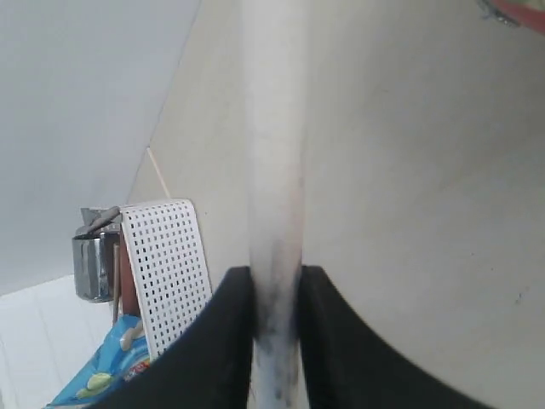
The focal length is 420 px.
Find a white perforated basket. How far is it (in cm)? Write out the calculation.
Location: (162, 234)
Opposite edges: (135, 283), (206, 269)
Size in the image = √((206 - 135)² + (283 - 269)²) = 72 px
Real size ≈ 8.7 cm
Depth = focal length · real size / size in the image = 420 · 8.7 / 72 = 50.7 cm
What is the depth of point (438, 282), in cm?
26.3
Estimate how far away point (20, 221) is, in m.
0.62
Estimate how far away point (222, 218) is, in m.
0.47
